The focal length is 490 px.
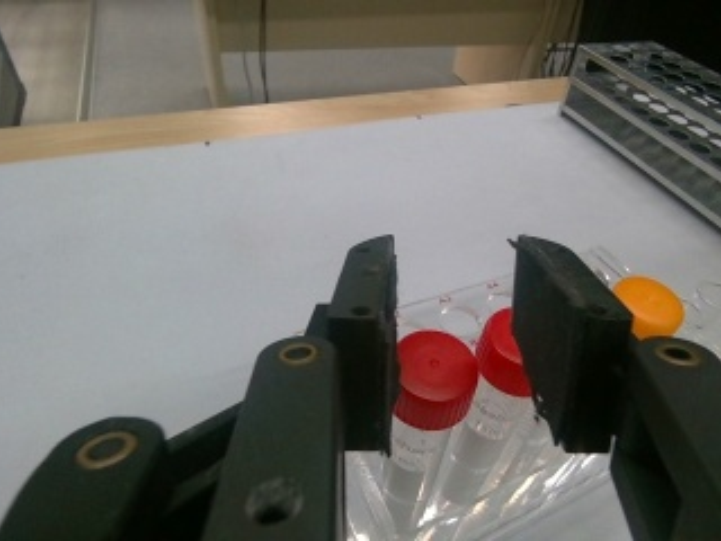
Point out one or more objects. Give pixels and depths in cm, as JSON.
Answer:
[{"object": "red-capped tube", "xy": [431, 373], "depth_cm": 9.2}, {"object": "orange-capped tube", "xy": [650, 305], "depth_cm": 13.3}]

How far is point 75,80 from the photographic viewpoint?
6.786 feet

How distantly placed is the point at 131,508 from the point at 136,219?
320 mm

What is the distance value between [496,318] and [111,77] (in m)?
2.402

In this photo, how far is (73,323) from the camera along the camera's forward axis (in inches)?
10.80

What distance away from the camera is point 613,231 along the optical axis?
361 millimetres

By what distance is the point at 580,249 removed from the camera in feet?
1.125

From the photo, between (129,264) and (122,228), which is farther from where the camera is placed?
(122,228)

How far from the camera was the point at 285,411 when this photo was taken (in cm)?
6.0

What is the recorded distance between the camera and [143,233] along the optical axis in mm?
331

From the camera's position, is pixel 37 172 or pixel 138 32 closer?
pixel 37 172

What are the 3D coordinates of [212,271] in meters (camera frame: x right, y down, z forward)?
(-0.089, 0.001, 0.309)

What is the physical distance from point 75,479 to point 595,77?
523mm

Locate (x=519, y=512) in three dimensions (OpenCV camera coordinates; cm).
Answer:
(7.0, 10.6, 20.7)

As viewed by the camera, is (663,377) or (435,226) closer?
(663,377)

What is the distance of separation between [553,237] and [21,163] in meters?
0.396

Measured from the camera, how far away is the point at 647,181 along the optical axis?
0.417 metres

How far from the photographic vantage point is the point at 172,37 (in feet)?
8.193
